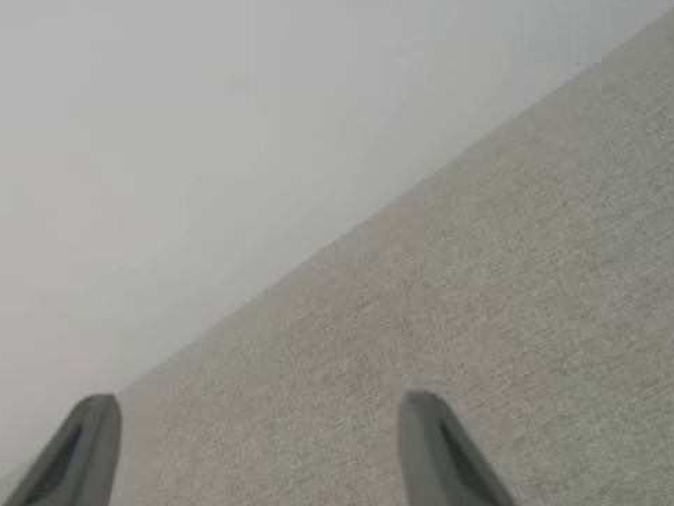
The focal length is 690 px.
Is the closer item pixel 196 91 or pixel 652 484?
pixel 652 484

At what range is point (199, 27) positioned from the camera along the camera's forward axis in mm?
529

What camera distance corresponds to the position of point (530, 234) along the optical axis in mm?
314

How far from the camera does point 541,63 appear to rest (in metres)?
0.573

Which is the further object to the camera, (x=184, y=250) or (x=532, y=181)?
(x=184, y=250)

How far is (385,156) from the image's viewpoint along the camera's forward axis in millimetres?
600

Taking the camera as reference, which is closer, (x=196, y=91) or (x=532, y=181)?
(x=532, y=181)

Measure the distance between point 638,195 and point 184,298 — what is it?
1.477 ft

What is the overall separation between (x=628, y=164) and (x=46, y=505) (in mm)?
287

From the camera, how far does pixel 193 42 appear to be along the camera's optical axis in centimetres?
53.4

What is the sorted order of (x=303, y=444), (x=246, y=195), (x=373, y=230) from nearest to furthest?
(x=303, y=444), (x=373, y=230), (x=246, y=195)

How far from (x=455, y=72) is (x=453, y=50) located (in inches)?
0.70

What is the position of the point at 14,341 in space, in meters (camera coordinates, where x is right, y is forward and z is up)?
(-0.324, 0.659, -0.089)

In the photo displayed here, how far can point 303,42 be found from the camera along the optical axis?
0.544m

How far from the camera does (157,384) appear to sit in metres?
0.465

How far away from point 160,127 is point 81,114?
0.065 metres

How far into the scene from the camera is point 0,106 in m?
0.541

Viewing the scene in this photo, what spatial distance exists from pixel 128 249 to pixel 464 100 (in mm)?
317

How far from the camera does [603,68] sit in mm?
401

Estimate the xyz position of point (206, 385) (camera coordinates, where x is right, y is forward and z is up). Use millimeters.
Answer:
(-78, 407, -81)

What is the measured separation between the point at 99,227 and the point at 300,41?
239 mm

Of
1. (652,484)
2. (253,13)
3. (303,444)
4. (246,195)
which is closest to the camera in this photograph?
(652,484)

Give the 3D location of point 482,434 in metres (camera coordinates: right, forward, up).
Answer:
(0.051, 0.251, -0.065)
